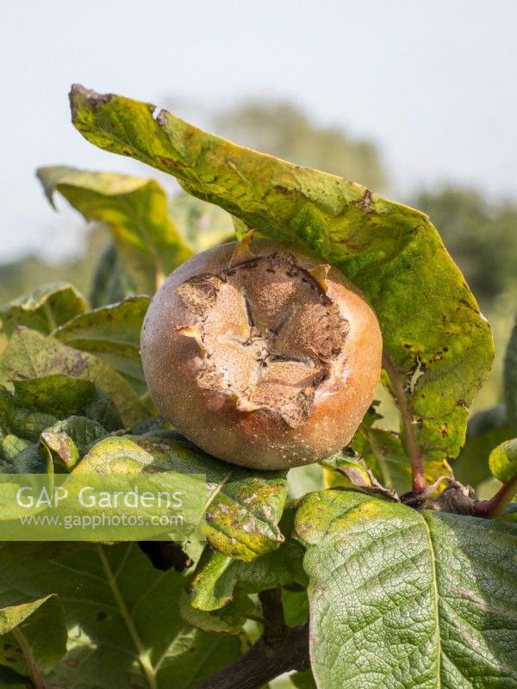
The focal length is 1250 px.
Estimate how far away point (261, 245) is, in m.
0.247
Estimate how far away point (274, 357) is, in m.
0.241
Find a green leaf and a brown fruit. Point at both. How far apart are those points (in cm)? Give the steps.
Green leaf: pixel (343, 240), depth ≈ 24.7 cm
Brown fruit: pixel (262, 354), depth ≈ 24.0 cm
Offset in the image plane ≈ 2.8 cm
Depth offset = 24.7 - 24.0 = 0.7 cm
Straight-line distance = √(offset in the image plane² + depth offset²) = √(2.8² + 0.7²) = 2.9 cm
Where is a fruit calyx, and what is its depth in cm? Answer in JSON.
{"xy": [265, 333], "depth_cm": 24.3}
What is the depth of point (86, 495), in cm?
23.3
